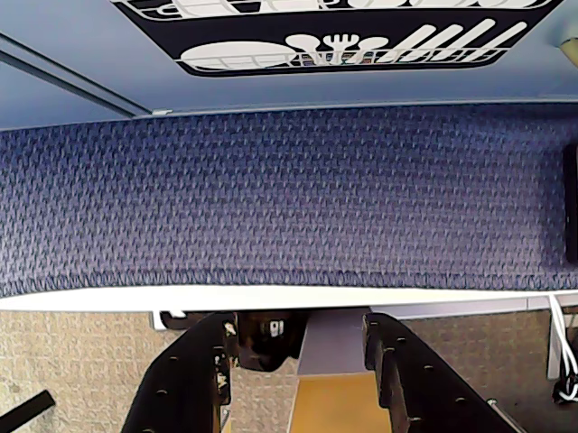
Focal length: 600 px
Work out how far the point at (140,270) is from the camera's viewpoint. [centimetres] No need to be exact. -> 32 cm.
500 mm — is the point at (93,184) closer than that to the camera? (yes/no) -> Yes.
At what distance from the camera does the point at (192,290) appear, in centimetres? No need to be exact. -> 34 cm.
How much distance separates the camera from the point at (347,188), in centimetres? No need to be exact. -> 31 cm.
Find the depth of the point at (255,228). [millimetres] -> 316 mm.
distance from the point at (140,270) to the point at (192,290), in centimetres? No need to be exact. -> 4 cm.
